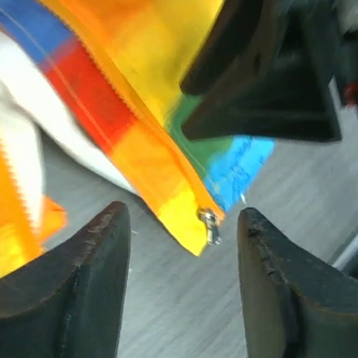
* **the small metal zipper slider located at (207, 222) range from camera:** 32.0 centimetres
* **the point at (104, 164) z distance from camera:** 26.1 centimetres
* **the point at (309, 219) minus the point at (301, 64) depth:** 21.3 centimetres
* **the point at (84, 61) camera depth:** 24.2 centimetres
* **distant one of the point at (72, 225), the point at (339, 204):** the point at (339, 204)
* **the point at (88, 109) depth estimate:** 24.6 centimetres
